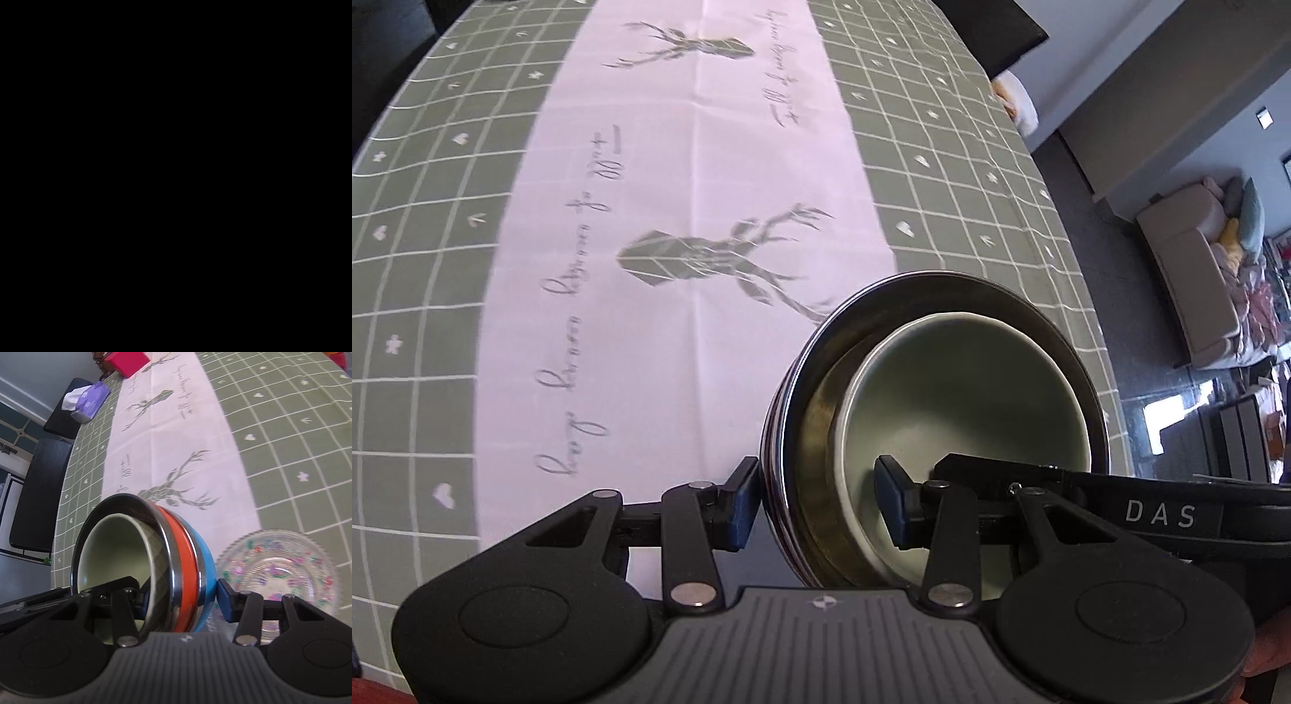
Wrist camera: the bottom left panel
pixel column 119, row 446 observed depth: 458 mm.
straight-line distance the black bench near column 39, row 493 to pixel column 137, row 486: 413 mm.
the purple tissue pack near column 88, row 402 depth (from camera): 593 mm.
extra camera distance the black bench near column 39, row 493 compared to pixel column 225, row 469: 262 mm.
3D dist pixel column 119, row 446 to the purple tissue pack near column 88, row 402: 350 mm.
farther from viewpoint pixel column 252, row 615 vs pixel column 135, row 395: Pixel column 135, row 395.
pixel column 137, row 486 distance to camera: 373 mm.
depth of pixel column 295, row 419: 243 mm.
